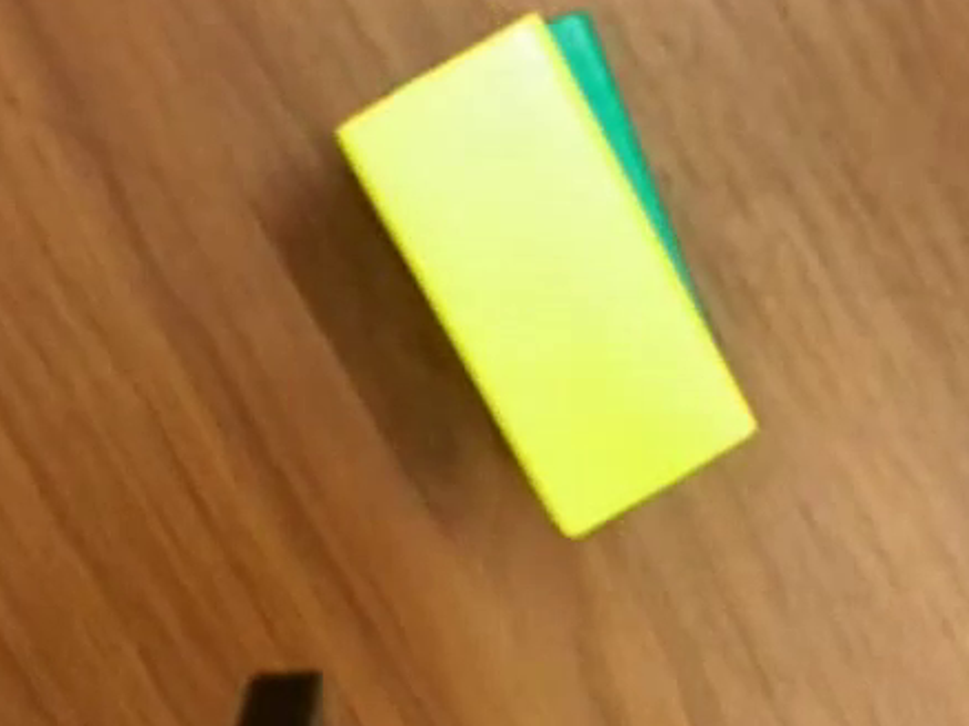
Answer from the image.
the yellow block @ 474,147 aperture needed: 2.8 cm
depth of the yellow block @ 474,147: 19.7 cm
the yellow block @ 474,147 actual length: 5.8 cm
